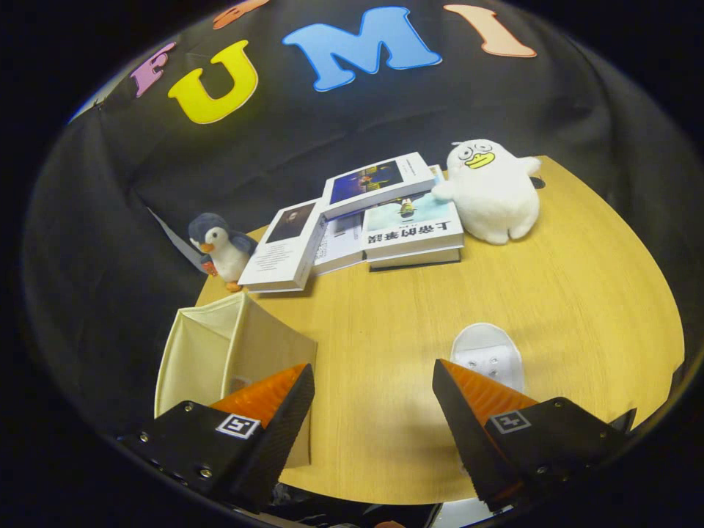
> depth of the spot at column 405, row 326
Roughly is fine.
13 inches.
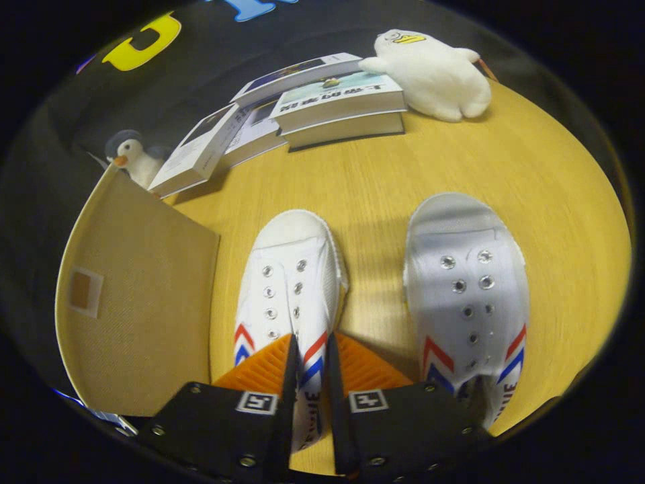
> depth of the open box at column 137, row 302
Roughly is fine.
5 inches.
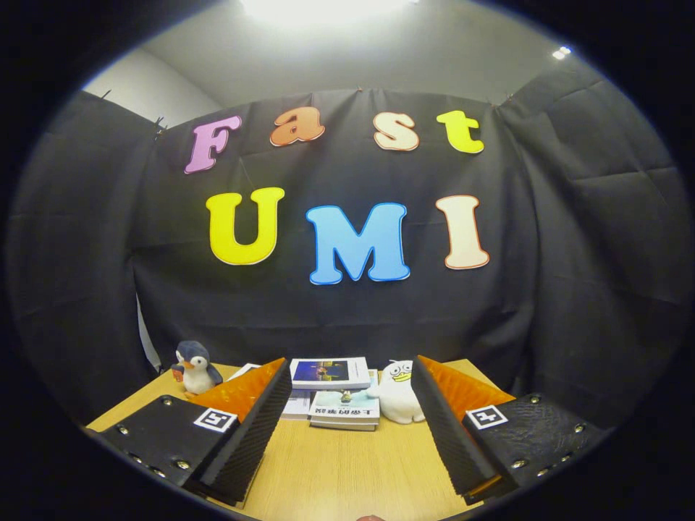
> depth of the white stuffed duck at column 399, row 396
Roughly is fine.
18 inches.
